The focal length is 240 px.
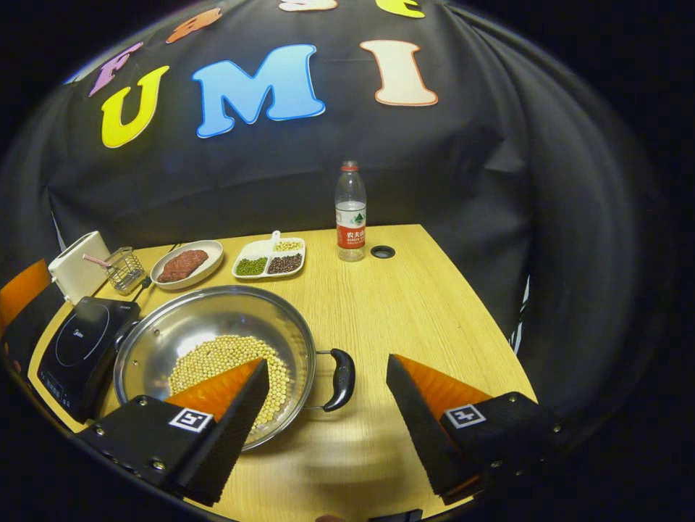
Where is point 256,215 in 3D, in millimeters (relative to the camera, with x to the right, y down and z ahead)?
(-254, -147, 608)

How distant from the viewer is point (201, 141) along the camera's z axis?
0.468 m

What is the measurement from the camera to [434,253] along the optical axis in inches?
19.84

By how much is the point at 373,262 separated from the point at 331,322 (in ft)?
0.640

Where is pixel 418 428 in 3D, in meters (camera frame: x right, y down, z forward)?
(0.036, 0.087, 0.077)

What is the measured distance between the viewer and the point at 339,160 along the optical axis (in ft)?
1.782

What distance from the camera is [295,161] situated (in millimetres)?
537

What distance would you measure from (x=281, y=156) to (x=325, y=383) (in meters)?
0.570

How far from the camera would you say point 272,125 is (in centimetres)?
47.7

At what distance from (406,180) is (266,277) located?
0.445 m

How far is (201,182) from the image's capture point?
534mm

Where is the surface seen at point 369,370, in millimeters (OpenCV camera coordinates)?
(30, 152, 259)

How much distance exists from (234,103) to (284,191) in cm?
33.2

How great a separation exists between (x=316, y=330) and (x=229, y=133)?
1.926 ft

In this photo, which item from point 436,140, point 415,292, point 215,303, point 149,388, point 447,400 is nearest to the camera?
point 447,400

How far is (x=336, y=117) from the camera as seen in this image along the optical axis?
479 millimetres

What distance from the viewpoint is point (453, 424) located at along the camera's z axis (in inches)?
2.32

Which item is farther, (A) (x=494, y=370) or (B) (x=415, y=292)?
(B) (x=415, y=292)

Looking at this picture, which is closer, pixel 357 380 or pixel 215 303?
pixel 357 380

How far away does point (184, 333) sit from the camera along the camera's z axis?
276mm

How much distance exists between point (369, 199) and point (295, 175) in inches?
8.16

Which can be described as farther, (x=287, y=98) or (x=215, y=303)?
(x=287, y=98)

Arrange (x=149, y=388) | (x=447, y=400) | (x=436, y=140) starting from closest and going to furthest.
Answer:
1. (x=447, y=400)
2. (x=149, y=388)
3. (x=436, y=140)
